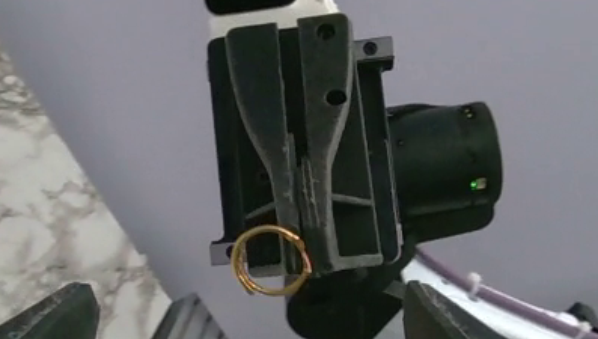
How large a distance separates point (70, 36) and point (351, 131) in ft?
1.87

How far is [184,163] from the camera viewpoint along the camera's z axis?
2.562 ft

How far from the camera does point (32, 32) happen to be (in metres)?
0.74

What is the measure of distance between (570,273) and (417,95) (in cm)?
28.4

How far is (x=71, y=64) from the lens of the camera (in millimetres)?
751

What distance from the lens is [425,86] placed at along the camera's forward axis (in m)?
0.72

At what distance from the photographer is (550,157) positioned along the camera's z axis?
0.73 metres

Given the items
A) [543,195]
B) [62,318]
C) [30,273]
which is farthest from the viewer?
[543,195]

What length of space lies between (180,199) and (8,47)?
0.26m

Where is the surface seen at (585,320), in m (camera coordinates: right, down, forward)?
(0.218, 0.115, 0.494)

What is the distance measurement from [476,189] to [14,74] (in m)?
0.56

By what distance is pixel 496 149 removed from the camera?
341 millimetres

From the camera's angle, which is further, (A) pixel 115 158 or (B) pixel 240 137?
(A) pixel 115 158

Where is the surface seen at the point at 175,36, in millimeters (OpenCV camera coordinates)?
(-138, -146, 732)

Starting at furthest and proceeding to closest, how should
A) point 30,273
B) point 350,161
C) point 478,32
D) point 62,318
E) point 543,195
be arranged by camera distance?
point 543,195 > point 478,32 > point 30,273 > point 350,161 > point 62,318

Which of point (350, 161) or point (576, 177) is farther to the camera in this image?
point (576, 177)

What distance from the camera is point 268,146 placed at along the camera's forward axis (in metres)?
0.23

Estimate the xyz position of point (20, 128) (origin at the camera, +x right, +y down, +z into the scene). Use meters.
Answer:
(-0.293, -0.042, 0.678)

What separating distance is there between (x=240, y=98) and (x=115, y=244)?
53.5 centimetres

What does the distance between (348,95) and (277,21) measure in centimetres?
6.6

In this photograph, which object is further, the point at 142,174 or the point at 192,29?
the point at 142,174

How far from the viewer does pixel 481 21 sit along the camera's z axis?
694 mm

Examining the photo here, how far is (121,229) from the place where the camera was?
768 mm
